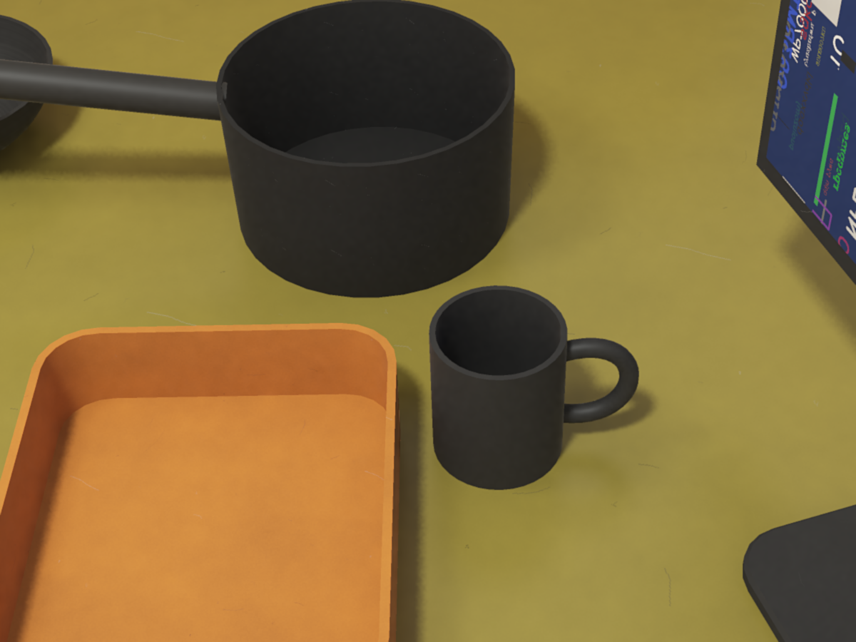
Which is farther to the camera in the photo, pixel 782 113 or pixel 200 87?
pixel 200 87

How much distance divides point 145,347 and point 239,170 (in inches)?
4.99

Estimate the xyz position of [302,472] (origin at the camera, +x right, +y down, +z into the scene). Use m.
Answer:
(-0.063, 0.076, 0.756)

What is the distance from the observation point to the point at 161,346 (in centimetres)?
77.3

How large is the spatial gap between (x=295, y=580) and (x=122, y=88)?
1.002ft

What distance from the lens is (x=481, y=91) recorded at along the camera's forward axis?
2.996 feet

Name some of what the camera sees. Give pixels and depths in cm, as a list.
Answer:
- pot (342, 113): 96.2 cm

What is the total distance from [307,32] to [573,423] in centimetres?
30.5

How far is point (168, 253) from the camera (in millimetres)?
891

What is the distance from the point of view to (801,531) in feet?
2.332

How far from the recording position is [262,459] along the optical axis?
2.506ft

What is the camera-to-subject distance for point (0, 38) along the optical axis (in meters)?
1.007

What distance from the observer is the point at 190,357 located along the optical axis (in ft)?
2.553

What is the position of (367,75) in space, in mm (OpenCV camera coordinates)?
(-38, -155, 947)

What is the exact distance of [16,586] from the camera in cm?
70.3

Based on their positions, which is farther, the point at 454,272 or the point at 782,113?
the point at 454,272

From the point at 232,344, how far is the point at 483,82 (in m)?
0.247
